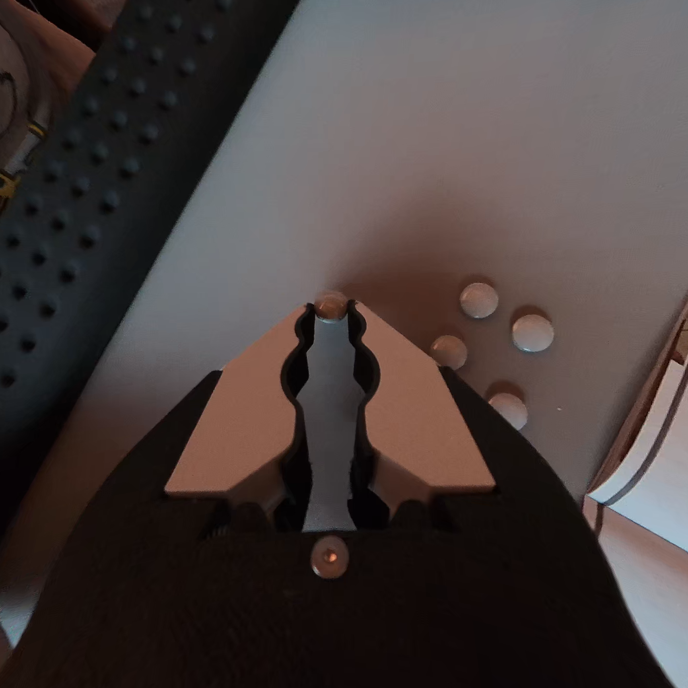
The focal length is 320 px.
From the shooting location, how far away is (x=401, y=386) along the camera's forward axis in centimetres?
9.0

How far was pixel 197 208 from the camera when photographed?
0.18 meters

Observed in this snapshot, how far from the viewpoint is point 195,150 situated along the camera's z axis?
6.87 inches

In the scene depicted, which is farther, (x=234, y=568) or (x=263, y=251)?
(x=263, y=251)

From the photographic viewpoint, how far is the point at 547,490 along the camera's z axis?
66 millimetres

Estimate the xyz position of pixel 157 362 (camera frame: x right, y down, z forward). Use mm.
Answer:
(-104, 9, 174)

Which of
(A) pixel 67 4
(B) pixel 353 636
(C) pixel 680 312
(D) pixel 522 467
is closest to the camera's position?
(B) pixel 353 636

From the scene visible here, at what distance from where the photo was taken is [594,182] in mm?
143

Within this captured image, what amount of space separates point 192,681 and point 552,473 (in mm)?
69

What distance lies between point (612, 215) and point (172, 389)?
0.23m

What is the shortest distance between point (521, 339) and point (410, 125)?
120 millimetres

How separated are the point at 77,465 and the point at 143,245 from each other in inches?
5.05

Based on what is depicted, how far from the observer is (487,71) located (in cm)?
15.8

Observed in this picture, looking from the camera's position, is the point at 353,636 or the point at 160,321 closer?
the point at 353,636

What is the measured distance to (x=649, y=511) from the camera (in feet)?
0.41

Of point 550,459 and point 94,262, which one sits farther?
point 94,262

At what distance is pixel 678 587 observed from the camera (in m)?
0.12

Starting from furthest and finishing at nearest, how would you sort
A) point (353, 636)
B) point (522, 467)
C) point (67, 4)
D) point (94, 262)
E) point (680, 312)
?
point (67, 4), point (94, 262), point (680, 312), point (522, 467), point (353, 636)

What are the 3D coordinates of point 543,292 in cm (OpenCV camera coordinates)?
(8.7, -2.3, 14.3)

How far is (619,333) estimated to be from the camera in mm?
136

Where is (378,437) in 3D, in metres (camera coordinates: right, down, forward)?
(0.008, 0.021, 0.075)

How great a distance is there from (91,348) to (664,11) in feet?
1.08
